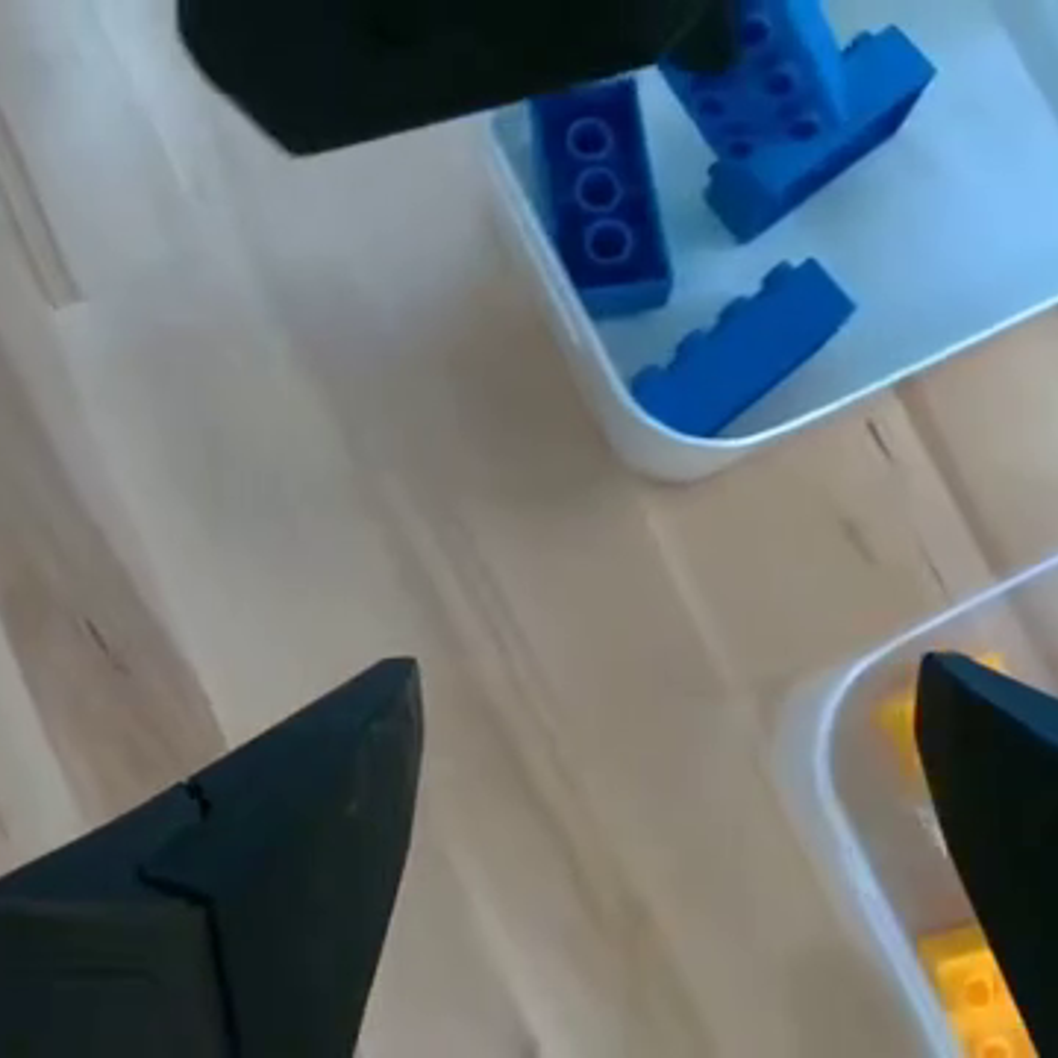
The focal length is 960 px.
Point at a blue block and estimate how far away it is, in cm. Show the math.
Location: (736, 357)
Opposite edges: (719, 318), (771, 385)
Span in pixels = sqrt((771 - 719)^2 + (385 - 318)^2) = 85 px
Physical span ≈ 2.3 cm
Distance from the camera = focal length * physical span / span in pixels = 960 * 2.3 / 85 = 26.0 cm
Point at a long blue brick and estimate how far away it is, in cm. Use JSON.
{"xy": [777, 177], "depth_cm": 27.0}
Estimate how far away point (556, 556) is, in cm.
28.3
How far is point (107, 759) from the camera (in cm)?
26.5
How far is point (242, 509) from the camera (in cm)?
27.8
